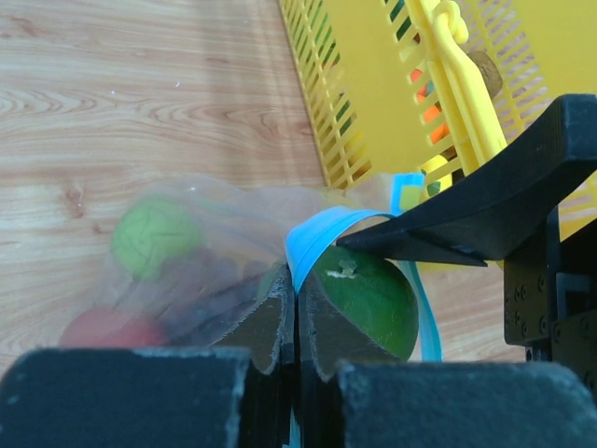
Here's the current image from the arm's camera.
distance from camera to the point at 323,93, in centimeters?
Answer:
Approx. 41.1 cm.
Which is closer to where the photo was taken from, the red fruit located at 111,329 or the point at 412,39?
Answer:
The point at 412,39.
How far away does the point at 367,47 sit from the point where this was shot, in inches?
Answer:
Approx. 12.8 in.
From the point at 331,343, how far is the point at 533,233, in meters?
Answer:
Approx. 0.112 m.
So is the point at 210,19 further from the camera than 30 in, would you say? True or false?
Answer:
False.
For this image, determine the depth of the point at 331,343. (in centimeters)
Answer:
Approx. 8.2 cm.
